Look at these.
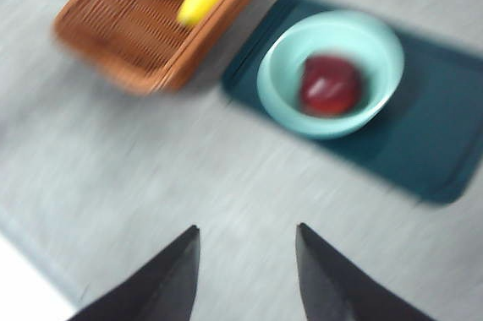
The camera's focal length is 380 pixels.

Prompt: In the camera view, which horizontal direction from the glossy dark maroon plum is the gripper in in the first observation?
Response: left

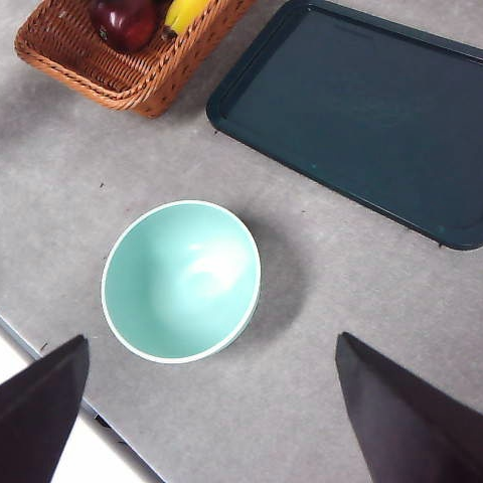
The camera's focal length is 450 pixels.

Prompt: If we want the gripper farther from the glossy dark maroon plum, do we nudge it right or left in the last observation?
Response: right

